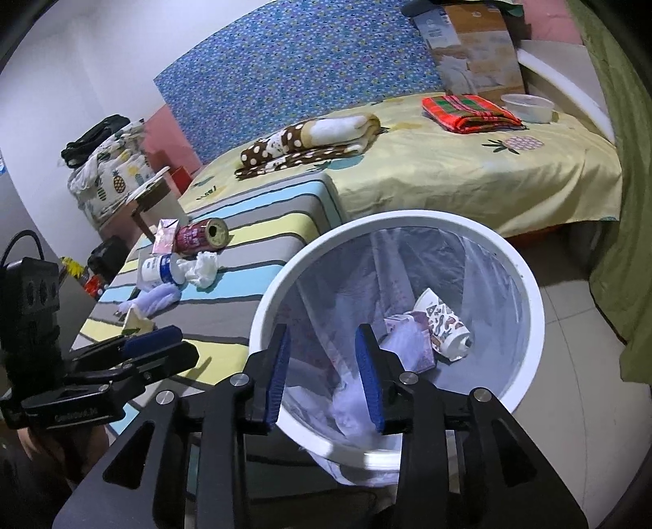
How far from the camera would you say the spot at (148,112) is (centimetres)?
It's about 121.2 centimetres away.
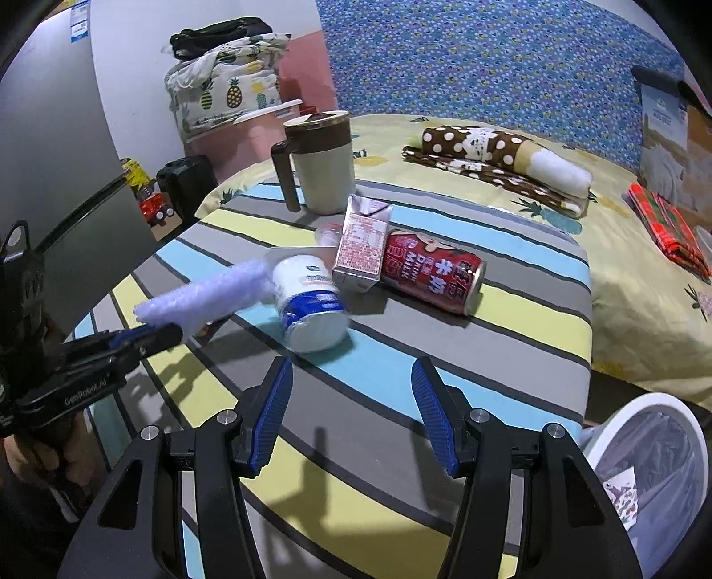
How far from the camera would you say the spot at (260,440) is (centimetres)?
It's about 7.2 centimetres away.
